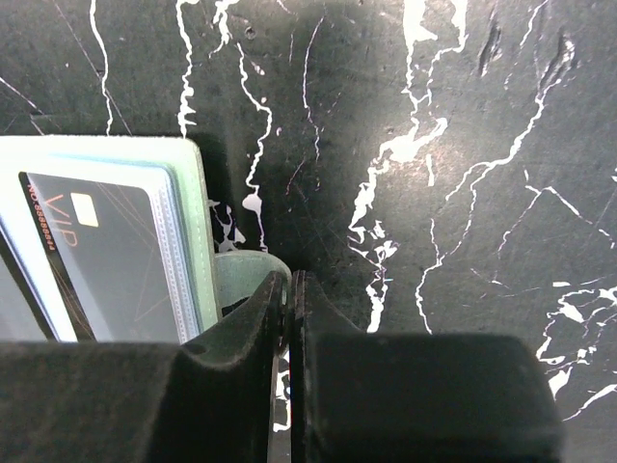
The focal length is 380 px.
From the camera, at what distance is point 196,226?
12.0 centimetres

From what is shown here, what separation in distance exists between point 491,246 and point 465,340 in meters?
0.12

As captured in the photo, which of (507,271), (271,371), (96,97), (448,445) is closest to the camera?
(448,445)

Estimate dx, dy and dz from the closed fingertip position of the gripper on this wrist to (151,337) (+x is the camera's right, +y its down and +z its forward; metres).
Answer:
(-0.055, 0.024, 0.001)

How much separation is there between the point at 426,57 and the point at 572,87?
1.82 inches

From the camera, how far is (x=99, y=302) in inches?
5.77

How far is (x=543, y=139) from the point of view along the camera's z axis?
12.3cm

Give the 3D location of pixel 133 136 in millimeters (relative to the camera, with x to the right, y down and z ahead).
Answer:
(-60, -34, 128)

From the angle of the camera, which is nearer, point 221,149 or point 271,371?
point 271,371

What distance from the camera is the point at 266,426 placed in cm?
8.4

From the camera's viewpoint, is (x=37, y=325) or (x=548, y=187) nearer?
(x=548, y=187)

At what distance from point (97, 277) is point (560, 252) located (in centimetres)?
17.4

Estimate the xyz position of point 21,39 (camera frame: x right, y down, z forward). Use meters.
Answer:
(-0.089, -0.061, 0.116)

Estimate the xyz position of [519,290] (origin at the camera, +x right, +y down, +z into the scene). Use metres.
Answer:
(0.084, 0.022, 0.151)

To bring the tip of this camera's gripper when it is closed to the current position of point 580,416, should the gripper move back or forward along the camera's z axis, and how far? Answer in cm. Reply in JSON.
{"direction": "forward", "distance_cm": 3.3}

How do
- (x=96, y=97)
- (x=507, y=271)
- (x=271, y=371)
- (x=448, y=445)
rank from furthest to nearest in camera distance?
(x=507, y=271)
(x=96, y=97)
(x=271, y=371)
(x=448, y=445)

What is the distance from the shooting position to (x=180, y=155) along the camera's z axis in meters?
0.12

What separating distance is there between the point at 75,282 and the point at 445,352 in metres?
0.15

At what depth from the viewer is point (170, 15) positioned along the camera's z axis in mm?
111

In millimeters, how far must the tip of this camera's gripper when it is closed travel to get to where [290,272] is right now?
3

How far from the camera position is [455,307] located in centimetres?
15.6

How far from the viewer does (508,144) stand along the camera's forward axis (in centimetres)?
12.4

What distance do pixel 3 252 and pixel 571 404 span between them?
6.88 inches

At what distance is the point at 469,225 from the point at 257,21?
0.323ft

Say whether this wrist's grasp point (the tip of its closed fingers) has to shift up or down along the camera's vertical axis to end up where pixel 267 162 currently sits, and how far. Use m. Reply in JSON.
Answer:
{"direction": "up", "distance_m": 0.042}

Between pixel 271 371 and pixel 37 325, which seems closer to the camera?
pixel 271 371

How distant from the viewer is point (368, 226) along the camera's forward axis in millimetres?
140
